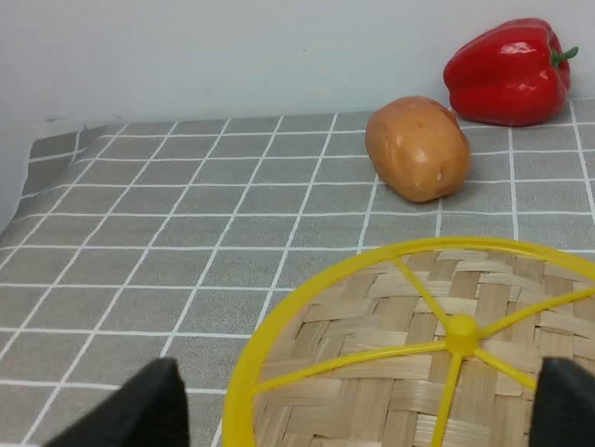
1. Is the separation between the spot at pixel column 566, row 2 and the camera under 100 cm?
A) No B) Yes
B)
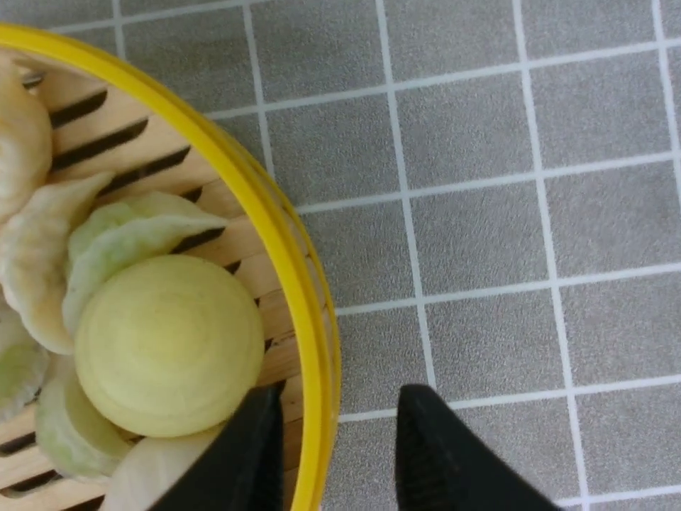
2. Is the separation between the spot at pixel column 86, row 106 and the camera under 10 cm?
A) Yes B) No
B)
